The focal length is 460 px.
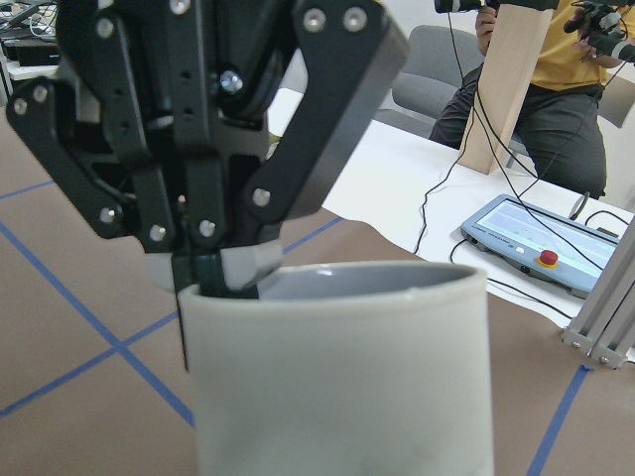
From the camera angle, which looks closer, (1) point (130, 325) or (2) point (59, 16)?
(2) point (59, 16)

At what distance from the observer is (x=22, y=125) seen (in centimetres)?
14.7

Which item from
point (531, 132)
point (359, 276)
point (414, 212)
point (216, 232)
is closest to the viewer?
point (216, 232)

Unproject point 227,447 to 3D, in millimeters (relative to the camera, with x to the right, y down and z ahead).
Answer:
(-21, 49, 106)

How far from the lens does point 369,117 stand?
0.132 m

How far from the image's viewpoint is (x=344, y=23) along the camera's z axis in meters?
0.110

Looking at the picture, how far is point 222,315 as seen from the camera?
3.92 inches

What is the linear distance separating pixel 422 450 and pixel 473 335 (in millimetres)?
28

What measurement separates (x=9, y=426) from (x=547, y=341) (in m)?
0.585

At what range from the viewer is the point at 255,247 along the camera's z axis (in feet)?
0.446

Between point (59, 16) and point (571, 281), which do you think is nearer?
point (59, 16)

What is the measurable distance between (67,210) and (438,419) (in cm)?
74.3

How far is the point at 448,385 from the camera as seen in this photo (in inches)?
3.97

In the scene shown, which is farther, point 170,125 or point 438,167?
point 438,167

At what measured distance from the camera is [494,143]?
1.169m

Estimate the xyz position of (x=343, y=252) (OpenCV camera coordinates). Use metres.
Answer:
(0.037, 0.024, 0.687)

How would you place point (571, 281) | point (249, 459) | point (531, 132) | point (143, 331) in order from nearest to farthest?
point (249, 459)
point (143, 331)
point (571, 281)
point (531, 132)

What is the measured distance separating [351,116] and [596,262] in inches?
35.41

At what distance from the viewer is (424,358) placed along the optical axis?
0.096 meters

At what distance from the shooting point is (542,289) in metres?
0.821

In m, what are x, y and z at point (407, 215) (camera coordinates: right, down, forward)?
(0.193, -0.045, 1.000)

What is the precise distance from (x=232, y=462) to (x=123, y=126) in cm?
9.7

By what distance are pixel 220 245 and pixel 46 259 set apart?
22.91 inches
